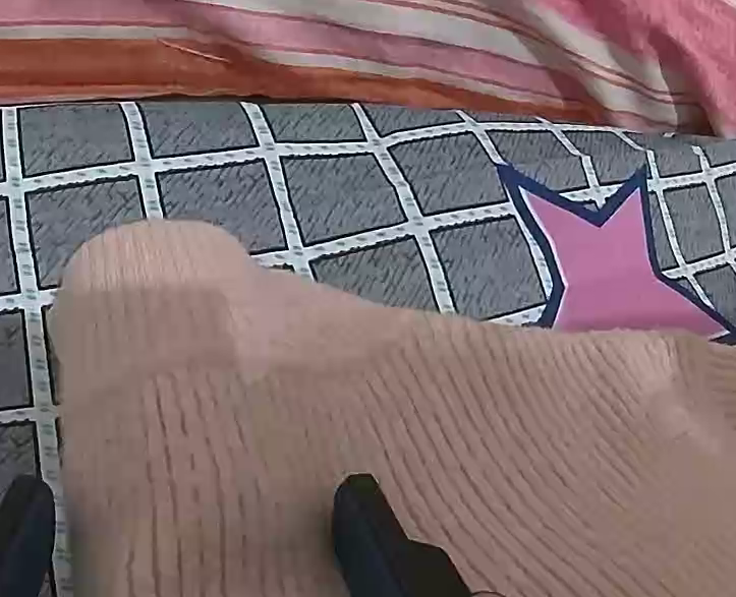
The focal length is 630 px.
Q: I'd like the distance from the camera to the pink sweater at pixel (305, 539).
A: 10.5cm.
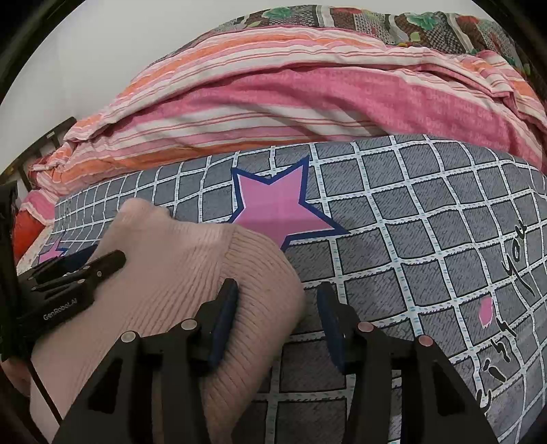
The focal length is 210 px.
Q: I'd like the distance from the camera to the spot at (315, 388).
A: 8.8cm.
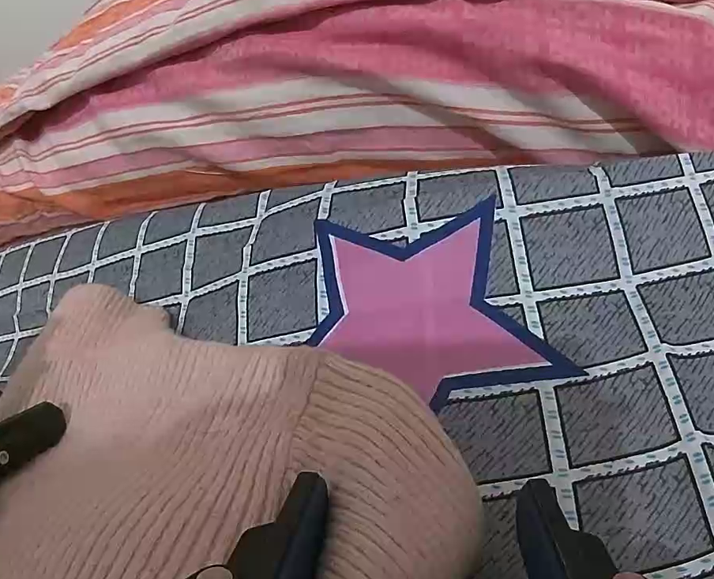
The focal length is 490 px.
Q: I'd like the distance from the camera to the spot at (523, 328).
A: 17.5cm.
